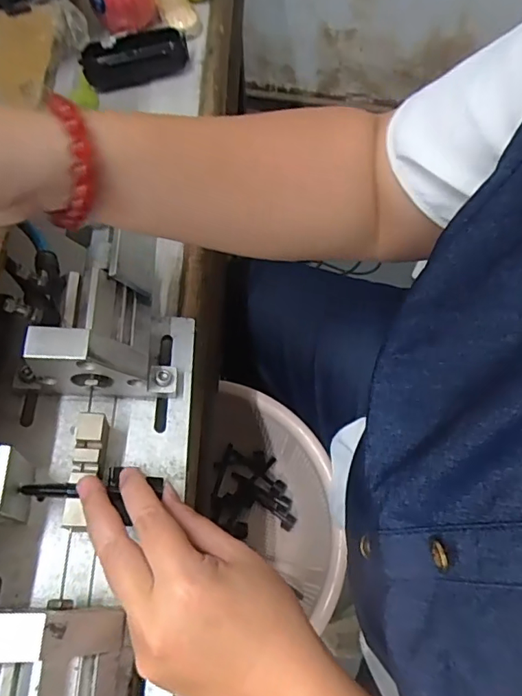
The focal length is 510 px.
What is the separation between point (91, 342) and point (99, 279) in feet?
0.151

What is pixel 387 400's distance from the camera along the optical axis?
10.16 inches

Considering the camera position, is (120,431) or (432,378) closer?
(432,378)

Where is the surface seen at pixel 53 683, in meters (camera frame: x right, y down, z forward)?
(-0.099, 0.161, 0.243)

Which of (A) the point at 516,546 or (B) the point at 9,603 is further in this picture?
(B) the point at 9,603

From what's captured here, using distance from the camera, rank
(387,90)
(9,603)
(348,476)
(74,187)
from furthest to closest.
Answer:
(387,90)
(348,476)
(9,603)
(74,187)

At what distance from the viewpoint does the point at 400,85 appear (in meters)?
1.270

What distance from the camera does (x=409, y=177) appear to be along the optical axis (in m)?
0.280

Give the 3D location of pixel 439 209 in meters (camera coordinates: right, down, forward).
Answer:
(0.098, -0.076, 0.277)

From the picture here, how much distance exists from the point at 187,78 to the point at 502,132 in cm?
40.9

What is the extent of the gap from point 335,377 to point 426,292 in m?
0.305

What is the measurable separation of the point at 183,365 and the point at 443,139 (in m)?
0.229

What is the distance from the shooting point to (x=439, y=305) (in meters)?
0.228

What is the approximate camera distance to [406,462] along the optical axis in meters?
0.241

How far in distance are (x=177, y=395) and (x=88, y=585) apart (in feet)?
0.436

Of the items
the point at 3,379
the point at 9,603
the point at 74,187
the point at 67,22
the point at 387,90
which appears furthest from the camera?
the point at 387,90

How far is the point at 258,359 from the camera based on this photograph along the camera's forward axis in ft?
1.944

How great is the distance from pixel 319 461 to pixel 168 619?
0.333 m

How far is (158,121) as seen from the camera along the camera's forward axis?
9.82 inches

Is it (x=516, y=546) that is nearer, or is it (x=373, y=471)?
(x=516, y=546)

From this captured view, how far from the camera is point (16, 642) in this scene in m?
0.238

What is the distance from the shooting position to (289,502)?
2.024ft

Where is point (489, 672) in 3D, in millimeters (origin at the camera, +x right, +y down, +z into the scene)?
(88, 125, 195)
